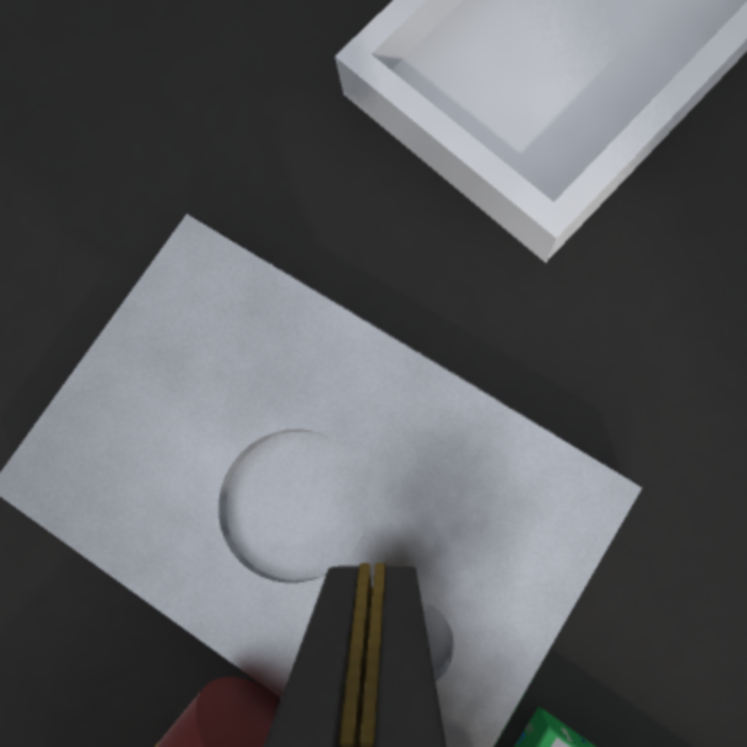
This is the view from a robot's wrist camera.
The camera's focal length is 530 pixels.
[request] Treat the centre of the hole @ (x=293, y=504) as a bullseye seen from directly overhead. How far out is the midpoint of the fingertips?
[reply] 3.0 cm
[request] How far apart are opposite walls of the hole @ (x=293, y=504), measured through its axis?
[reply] 4.2 cm
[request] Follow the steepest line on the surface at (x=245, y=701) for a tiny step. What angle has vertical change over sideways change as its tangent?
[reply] 90 degrees
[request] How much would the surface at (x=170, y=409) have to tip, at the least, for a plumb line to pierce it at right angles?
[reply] 0 degrees
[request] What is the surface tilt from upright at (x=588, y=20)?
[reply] 90 degrees
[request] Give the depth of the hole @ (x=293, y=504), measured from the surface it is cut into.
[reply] 0.5 cm
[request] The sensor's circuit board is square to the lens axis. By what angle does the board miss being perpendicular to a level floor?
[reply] 75 degrees
